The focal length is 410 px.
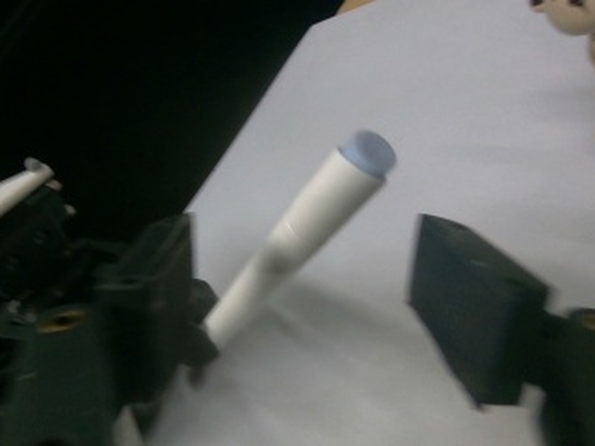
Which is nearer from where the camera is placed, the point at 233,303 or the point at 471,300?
the point at 471,300

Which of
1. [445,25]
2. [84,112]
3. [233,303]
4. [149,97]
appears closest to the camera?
[233,303]

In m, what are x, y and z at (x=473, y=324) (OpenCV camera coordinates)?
(0.032, 0.019, 0.077)

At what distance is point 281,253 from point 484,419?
5.05 inches

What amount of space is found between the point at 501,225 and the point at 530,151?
0.152 feet

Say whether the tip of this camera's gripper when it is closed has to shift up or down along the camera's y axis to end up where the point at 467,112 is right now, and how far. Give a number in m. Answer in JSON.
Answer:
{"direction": "up", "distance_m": 0.079}

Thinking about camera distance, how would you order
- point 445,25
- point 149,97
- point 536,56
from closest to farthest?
point 536,56, point 445,25, point 149,97

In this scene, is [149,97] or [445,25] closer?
[445,25]

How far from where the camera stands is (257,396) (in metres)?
0.260

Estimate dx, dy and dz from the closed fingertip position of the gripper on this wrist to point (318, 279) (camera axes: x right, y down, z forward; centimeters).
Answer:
(1.5, 3.2, 16.7)

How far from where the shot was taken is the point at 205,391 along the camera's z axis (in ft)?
0.974

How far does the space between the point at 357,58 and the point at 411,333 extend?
0.306 metres

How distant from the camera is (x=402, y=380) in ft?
0.666

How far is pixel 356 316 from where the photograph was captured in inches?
9.55

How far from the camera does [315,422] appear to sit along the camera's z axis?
221 millimetres

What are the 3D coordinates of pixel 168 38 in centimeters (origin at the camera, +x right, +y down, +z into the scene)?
(-26.5, -37.8, 80.3)

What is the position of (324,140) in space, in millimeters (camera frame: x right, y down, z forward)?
(24, -76, 376)

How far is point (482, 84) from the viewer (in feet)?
0.913

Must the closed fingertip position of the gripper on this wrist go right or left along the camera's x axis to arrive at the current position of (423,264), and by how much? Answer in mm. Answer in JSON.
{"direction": "right", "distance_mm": 30}

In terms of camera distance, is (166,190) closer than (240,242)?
No

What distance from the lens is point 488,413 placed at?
0.171 m

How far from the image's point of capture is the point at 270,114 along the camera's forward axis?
1.623 feet

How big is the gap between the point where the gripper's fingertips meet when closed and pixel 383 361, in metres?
0.129

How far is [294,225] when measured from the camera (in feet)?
0.307

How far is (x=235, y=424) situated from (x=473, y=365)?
8.71 inches

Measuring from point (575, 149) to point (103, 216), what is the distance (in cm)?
78.9

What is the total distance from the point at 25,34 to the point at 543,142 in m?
0.842
